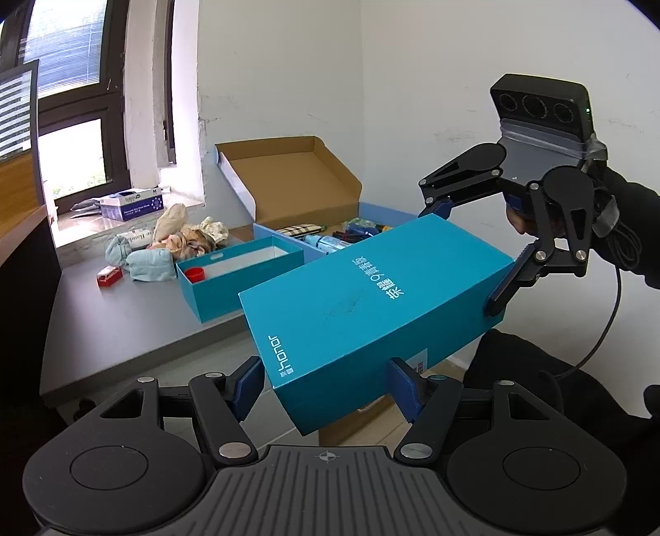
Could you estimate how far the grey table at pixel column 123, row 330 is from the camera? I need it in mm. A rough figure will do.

334

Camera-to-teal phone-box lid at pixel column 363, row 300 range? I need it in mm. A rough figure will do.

167

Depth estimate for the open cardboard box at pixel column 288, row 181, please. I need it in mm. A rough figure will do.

770

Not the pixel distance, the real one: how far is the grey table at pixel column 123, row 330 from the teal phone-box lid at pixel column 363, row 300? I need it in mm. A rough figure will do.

332

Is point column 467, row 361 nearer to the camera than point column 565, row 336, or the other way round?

point column 565, row 336

